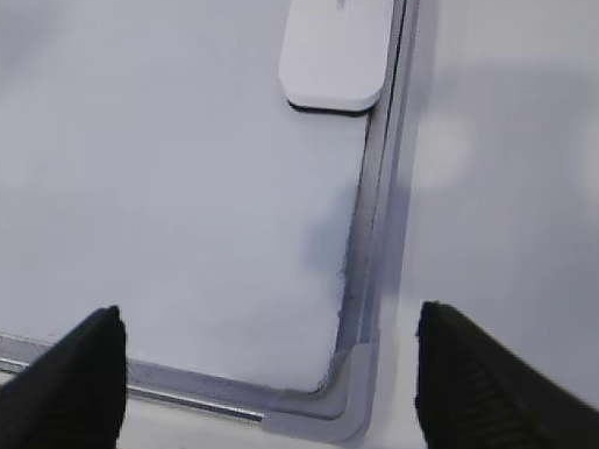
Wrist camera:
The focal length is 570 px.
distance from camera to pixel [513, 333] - 30.2 centimeters
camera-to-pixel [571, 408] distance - 8.2 centimeters
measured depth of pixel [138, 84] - 36.9 centimeters
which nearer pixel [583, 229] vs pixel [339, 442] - pixel [339, 442]
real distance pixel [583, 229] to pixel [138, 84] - 28.0 centimeters
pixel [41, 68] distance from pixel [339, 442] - 30.2 centimeters
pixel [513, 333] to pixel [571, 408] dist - 23.3 centimeters
